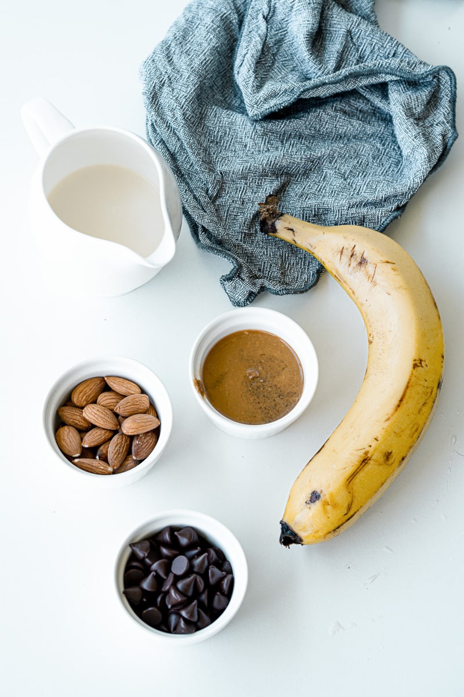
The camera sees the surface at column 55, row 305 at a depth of 62 cm.
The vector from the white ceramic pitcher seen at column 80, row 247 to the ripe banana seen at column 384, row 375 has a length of 18 cm.
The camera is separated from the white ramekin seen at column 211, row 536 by 56 cm.
